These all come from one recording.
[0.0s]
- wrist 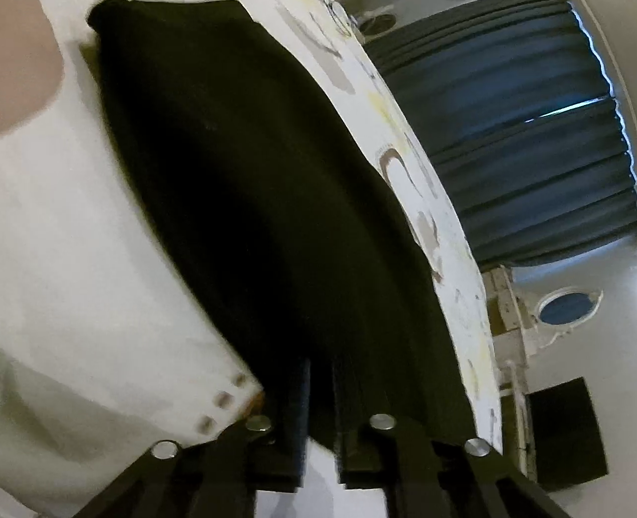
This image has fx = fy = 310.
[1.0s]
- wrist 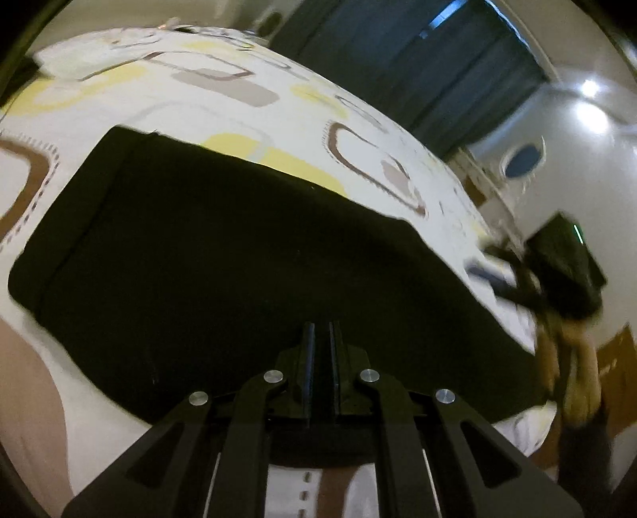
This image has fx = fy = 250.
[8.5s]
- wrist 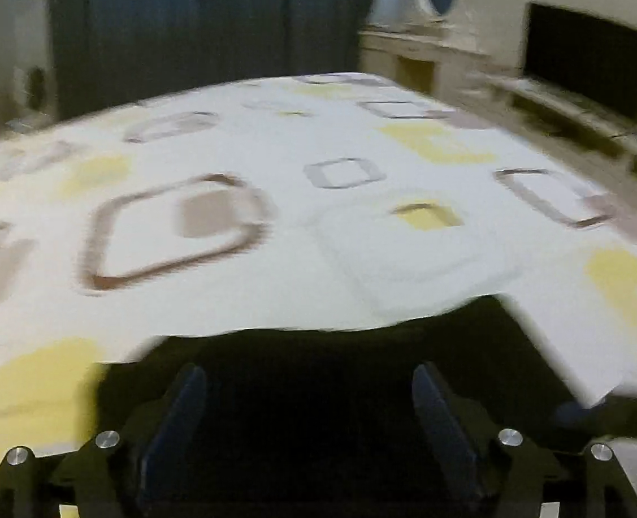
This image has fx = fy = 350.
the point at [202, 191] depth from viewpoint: 51.5 cm
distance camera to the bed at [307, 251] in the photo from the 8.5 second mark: 39.5 cm
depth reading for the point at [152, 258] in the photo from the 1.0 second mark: 10.3 cm
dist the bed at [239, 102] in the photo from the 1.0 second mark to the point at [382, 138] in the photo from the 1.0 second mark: 53.4 cm
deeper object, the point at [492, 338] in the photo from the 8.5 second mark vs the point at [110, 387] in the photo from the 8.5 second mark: The point at [492, 338] in the photo from the 8.5 second mark
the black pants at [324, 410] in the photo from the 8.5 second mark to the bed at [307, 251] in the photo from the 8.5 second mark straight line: 20.4 cm
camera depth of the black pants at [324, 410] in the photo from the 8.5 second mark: 22.6 cm
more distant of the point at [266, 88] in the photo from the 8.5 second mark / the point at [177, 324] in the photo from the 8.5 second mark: The point at [266, 88] in the photo from the 8.5 second mark
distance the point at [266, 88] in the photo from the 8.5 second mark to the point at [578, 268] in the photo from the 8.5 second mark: 121.4 cm
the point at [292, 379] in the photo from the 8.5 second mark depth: 24.7 cm
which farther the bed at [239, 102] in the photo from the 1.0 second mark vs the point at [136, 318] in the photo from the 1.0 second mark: The bed at [239, 102] in the photo from the 1.0 second mark
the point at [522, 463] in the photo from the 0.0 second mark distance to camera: 124.4 cm
